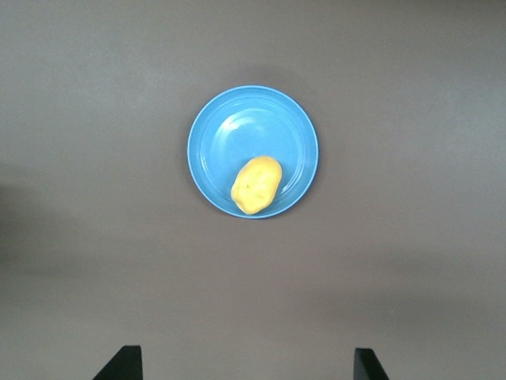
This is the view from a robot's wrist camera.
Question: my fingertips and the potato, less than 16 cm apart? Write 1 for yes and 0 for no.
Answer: 0

